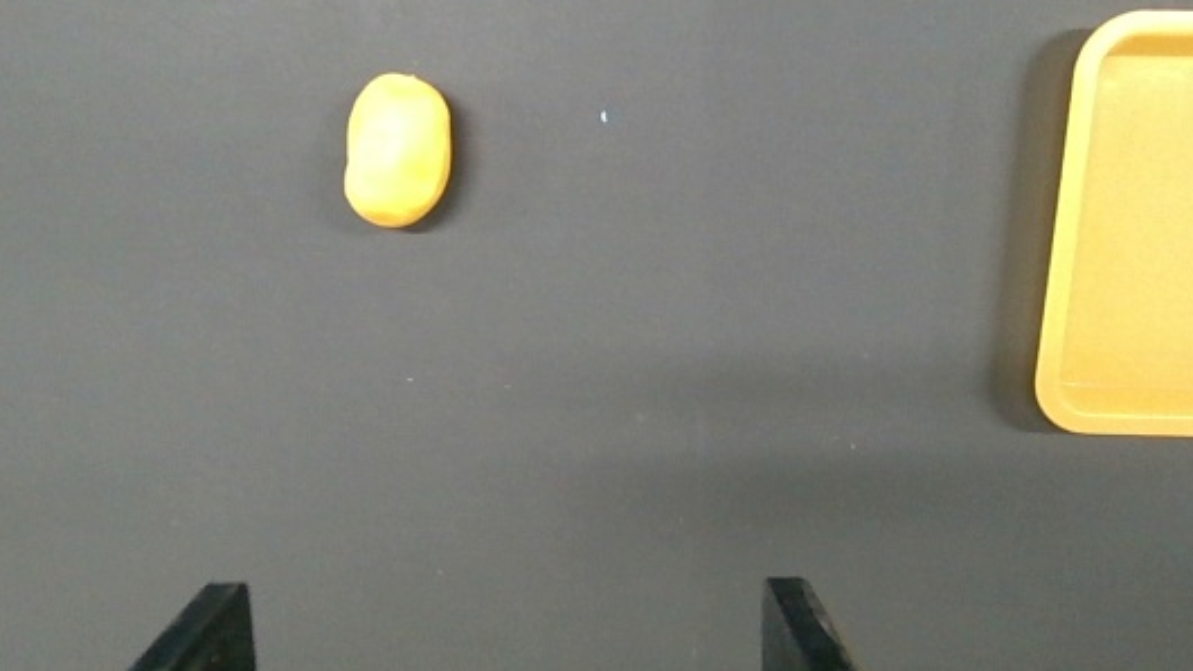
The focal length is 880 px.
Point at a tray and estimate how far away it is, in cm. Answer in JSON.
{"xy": [1167, 408], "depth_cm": 57.2}
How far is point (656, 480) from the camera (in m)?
0.609
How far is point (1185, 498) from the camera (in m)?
0.597
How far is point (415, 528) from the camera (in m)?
0.622
